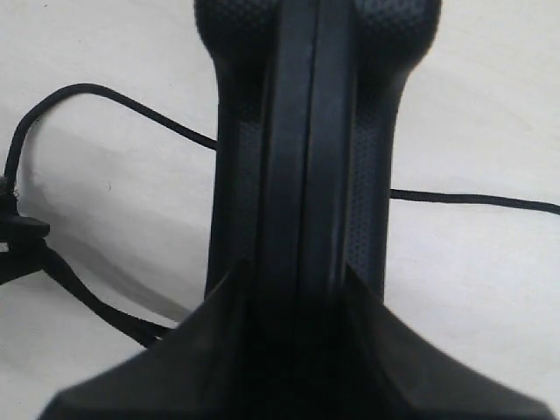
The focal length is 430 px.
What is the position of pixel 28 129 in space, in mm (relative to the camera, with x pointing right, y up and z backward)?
(-179, 45, -310)

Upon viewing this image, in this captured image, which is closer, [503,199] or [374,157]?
[374,157]

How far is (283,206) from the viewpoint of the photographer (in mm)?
102

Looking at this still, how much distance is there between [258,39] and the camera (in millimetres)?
117

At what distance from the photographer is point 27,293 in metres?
0.307

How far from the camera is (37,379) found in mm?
305

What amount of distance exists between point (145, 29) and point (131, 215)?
13.3 centimetres

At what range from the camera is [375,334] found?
78 mm

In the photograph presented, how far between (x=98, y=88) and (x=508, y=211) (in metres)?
0.301

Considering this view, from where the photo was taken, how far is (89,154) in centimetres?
30.9

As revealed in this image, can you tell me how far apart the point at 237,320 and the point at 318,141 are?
0.046m

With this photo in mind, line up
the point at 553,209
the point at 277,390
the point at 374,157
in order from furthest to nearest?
the point at 553,209, the point at 374,157, the point at 277,390

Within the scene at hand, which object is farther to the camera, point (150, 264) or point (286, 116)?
point (150, 264)

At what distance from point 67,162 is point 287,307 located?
10.35 inches

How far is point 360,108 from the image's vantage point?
0.133 m

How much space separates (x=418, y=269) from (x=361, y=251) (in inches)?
7.30

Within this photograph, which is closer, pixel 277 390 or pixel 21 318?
pixel 277 390

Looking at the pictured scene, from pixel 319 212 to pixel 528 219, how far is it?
0.257 metres

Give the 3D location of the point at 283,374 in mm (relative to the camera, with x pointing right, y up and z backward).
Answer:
(1, -40, -95)

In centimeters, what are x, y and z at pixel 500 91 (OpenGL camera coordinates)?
(15.5, 7.1, -30.4)

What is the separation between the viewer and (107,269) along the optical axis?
12.05 inches

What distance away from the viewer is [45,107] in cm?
31.0

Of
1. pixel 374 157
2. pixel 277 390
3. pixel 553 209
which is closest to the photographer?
pixel 277 390
